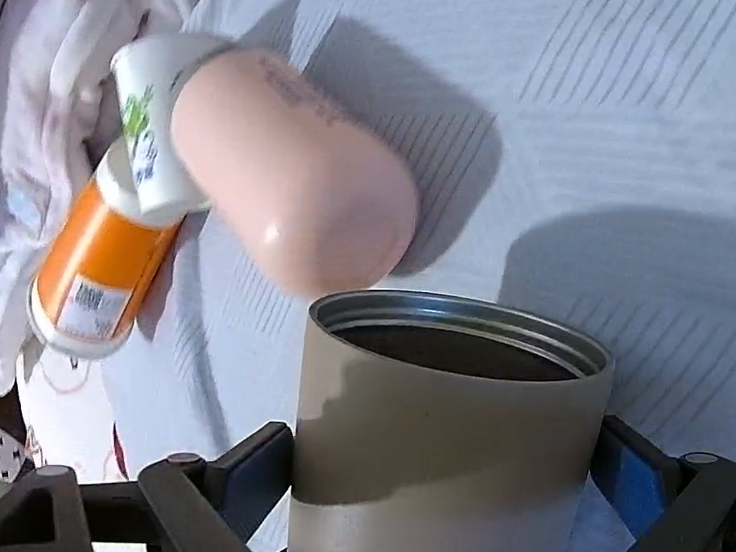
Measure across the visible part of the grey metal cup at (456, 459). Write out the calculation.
Actual size ≈ 6.1 cm
Edges: (296, 445), (587, 471)
Size in pixels = √((587 − 296)² + (471 − 445)²) = 292 px
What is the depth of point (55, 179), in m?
0.40
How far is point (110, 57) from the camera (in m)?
0.33
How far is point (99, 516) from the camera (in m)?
0.08
